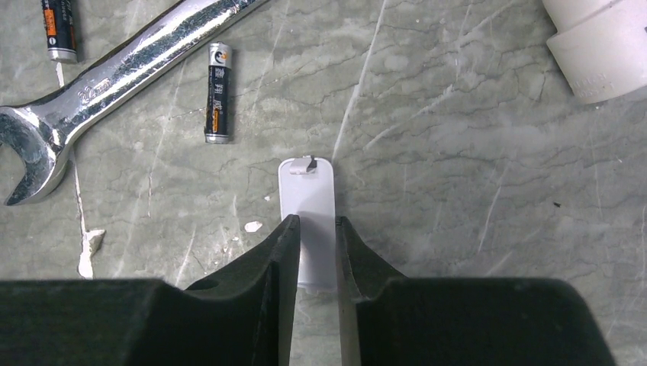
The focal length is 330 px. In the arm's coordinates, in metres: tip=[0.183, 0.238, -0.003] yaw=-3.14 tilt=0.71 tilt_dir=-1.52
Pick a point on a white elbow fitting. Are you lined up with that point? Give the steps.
White elbow fitting: at (598, 42)
Going straight down, the gripper lands at: (317, 221)
Offset right in the picture ≈ 0.098 m
Offset up in the picture ≈ 0.071 m
Picture right, in the arm's axes = (cos(yaw), sin(yaw)) = (cos(-3.14), sin(-3.14)) = (-1.000, -0.002)
Picture up, in the arm's axes = (-sin(yaw), cos(yaw)) = (0.002, -1.000)
Move = offset right · picture right + offset up · picture up = 0.098 · (-1.000, -0.002) + 0.071 · (0.002, -1.000) = (-0.098, -0.071) m
Target = tip + move = (0.183, 0.238) + (-0.098, -0.071) = (0.085, 0.167) m
Length of the move = √((-0.098)² + (-0.071)²) = 0.121 m
Lined up (within 0.02 m)? 0.121 ≥ 0.02, so no
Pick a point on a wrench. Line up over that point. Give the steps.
Wrench: at (43, 125)
Going straight down, the gripper lands at: (317, 221)
Offset right in the picture ≈ -0.119 m
Offset up in the picture ≈ 0.043 m
Picture right, in the arm's axes = (cos(yaw), sin(yaw)) = (cos(-3.14), sin(-3.14)) = (-1.000, -0.002)
Picture up, in the arm's axes = (-sin(yaw), cos(yaw)) = (0.002, -1.000)
Move = offset right · picture right + offset up · picture up = -0.119 · (-1.000, -0.002) + 0.043 · (0.002, -1.000) = (0.119, -0.043) m
Target = tip + move = (0.183, 0.238) + (0.119, -0.043) = (0.302, 0.195) m
Length of the move = √(0.119² + (-0.043)²) = 0.127 m
Lined up to begin with (within 0.02 m)? 0.127 ≥ 0.02, so no
